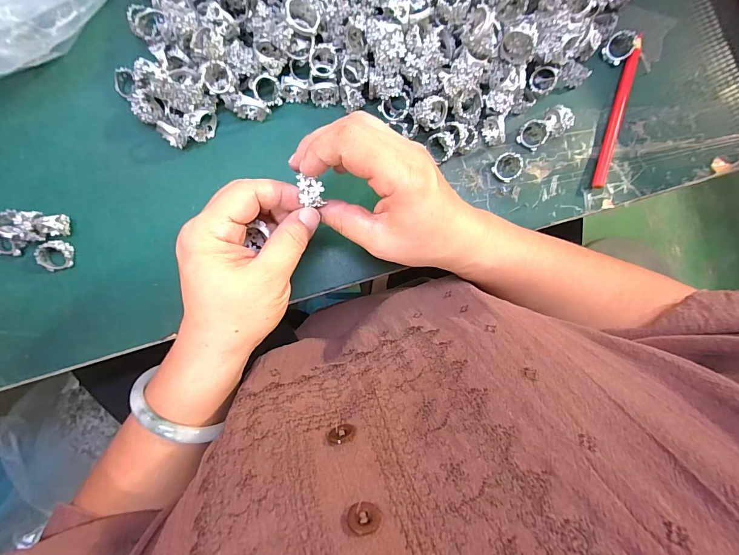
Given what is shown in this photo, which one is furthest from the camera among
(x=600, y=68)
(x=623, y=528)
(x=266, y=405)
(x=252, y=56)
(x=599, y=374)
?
(x=600, y=68)

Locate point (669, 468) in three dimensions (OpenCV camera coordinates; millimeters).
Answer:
(111, 71, 132)

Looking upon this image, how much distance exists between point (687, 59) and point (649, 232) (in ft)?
3.157

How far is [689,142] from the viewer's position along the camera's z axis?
316 millimetres

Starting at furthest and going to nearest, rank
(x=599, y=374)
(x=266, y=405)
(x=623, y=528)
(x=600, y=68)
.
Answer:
1. (x=600, y=68)
2. (x=266, y=405)
3. (x=599, y=374)
4. (x=623, y=528)

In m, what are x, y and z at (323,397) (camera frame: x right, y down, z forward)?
(-0.025, 0.066, 0.194)

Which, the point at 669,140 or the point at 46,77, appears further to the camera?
the point at 669,140

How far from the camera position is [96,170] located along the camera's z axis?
0.935 ft

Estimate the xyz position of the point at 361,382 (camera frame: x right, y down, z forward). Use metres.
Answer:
(-0.004, 0.058, 0.197)

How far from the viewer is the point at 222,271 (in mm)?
191

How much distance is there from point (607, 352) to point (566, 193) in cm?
17.1

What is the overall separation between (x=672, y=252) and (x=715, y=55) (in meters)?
1.000

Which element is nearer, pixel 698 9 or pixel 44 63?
pixel 44 63

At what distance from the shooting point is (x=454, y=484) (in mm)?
146

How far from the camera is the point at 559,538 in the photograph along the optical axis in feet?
0.410

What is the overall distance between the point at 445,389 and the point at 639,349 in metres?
0.102

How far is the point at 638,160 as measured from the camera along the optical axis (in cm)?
31.2

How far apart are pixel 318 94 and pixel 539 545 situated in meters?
0.314

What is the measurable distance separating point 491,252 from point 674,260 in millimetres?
1213

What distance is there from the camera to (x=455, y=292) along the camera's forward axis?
246 mm

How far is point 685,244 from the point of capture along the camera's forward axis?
110.4 cm

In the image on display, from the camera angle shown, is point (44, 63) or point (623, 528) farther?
point (44, 63)

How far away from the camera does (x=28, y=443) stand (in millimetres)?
686
